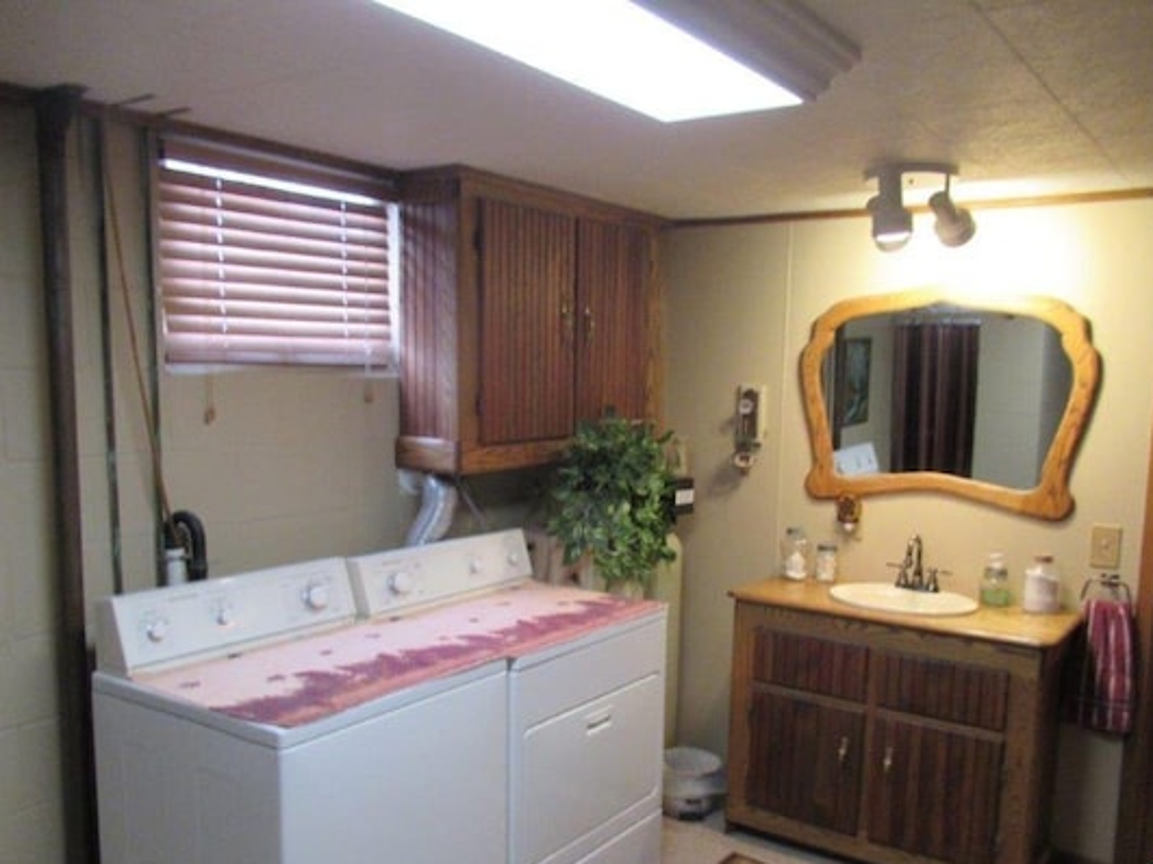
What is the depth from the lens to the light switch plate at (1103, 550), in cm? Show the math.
Edge pixels: (1105, 524), (1105, 571)
Real size across the line of sight ≈ 14.7 cm
Size in pixels = 571 − 524 = 47 px
Focal length ≈ 1030 px
Depth = focal length × real size / size in pixels = 1030 × 14.7 / 47 = 322.1 cm
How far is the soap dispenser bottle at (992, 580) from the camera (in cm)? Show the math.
Edge pixels: (994, 552), (994, 608)
Real size across the line of sight ≈ 18.5 cm
Size in pixels = 608 − 552 = 56 px
Depth = focal length × real size / size in pixels = 1030 × 18.5 / 56 = 340.3 cm
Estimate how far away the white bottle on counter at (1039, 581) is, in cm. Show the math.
Edge pixels: (1042, 555), (1042, 614)
Real size across the line of sight ≈ 19.0 cm
Size in pixels = 614 − 555 = 59 px
Depth = focal length × real size / size in pixels = 1030 × 19.0 / 59 = 331.7 cm
